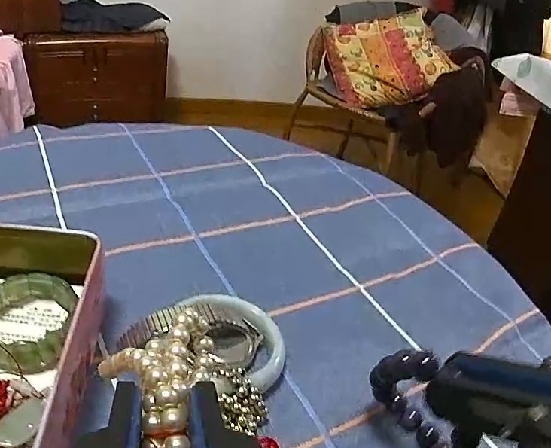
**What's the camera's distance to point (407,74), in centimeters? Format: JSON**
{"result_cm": 143.0}

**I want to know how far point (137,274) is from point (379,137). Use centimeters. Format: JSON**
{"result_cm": 143.2}

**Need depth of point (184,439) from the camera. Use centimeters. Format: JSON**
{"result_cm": 10.8}

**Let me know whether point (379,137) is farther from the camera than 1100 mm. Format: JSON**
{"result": true}

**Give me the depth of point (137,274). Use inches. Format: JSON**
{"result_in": 11.7}

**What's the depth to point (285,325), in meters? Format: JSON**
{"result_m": 0.286}

